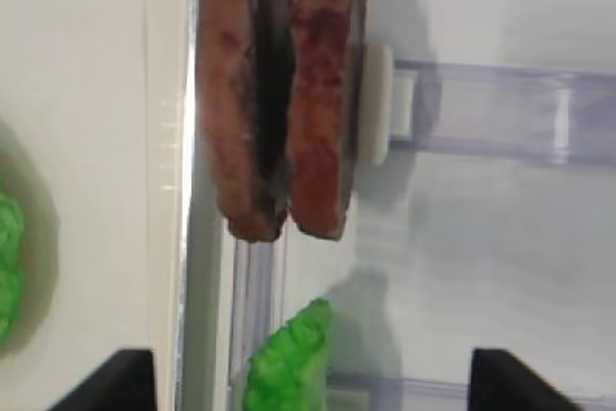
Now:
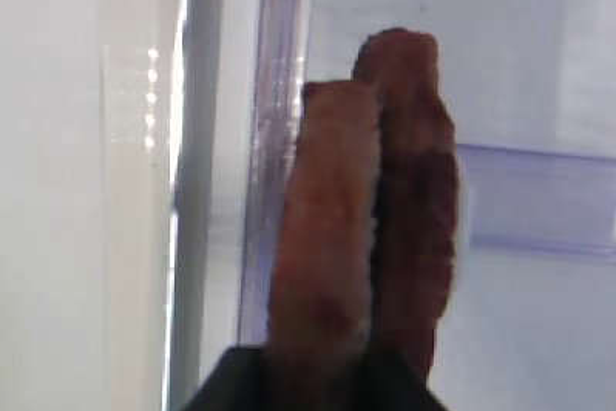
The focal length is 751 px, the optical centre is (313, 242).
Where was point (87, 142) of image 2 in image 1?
[132, 69]
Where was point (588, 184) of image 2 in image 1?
[543, 96]
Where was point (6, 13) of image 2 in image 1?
out of view
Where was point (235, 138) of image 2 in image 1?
hidden
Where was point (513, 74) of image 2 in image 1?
[471, 3]
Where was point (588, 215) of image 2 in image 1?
[545, 124]
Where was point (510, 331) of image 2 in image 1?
[480, 229]
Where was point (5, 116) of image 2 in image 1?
[73, 50]
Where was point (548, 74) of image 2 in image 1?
[502, 1]
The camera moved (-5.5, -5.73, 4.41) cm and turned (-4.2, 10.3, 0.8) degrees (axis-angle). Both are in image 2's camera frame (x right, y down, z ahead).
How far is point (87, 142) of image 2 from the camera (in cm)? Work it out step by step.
Match in image 1: (132, 69)
Lens distortion: small
With the camera's turn undone = (132, 69) rotated by (4.2, -10.3, -0.8) degrees = (-28, 0)
Disparity in y = 0 − 142 = -142 px
Pixels from centre = 0 − 242 = -242 px
Depth = (focal length × move down − pixels from centre × move ahead) / disparity = (751 × (-5.73) − (-242) × 4.41) / (-142) = (-4303.23 − (-1067.22)) / (-142) = -3236.01 / (-142) = 22.8 cm
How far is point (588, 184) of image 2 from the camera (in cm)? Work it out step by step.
Match in image 1: (543, 96)
Lens distortion: small
With the camera's turn undone = (543, 96) rotated by (4.2, -10.3, -0.8) degrees = (402, 42)
Disparity in x = 402 − 588 = -186 px
Pixels from centre = 402 − 313 = 89 px
Depth = (focal length × move right − pixels from centre × move ahead) / disparity = (751 × (-5.5) − 89 × 4.41) / (-186) = (-4130.5 − 392.49) / (-186) = -4522.99 / (-186) = 24.3 cm
